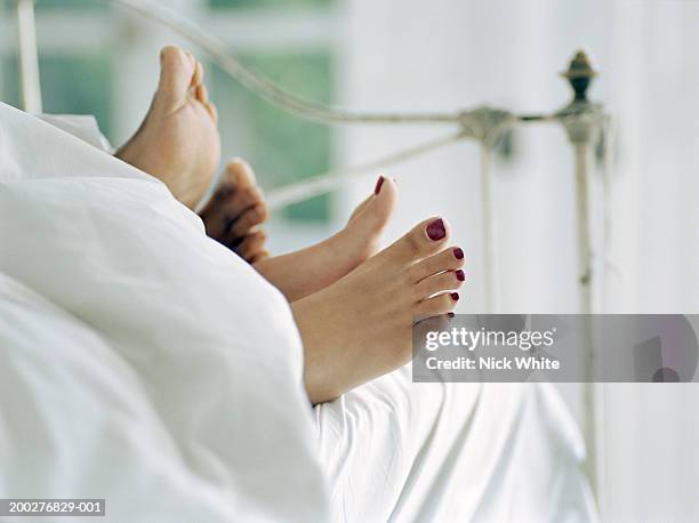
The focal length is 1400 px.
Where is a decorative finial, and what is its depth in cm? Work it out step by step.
Location: (579, 75)
Opposite edges: (579, 50), (579, 101)
Span in the image = 101 − 50 = 51 px
Actual span ≈ 7.5 cm
Depth = focal length × actual span ÷ span in the image = 1400 × 7.5 ÷ 51 = 205.9 cm
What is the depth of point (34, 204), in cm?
150.4
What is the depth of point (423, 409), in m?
1.706
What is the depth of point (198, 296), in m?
1.446
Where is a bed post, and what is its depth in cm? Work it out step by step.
Location: (584, 150)
Opposite edges: (580, 50), (597, 499)
Span in the image = √((597 − 580)² + (499 − 50)²) = 449 px
Actual span ≈ 66.3 cm
Depth = focal length × actual span ÷ span in the image = 1400 × 66.3 ÷ 449 = 206.7 cm
